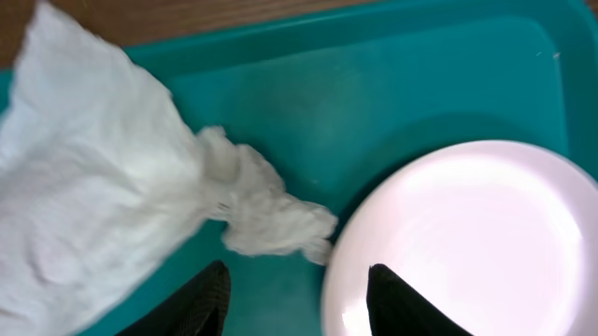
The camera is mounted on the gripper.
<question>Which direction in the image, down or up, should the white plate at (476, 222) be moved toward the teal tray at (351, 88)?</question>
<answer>up</answer>
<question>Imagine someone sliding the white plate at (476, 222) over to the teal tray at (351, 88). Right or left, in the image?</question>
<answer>left</answer>
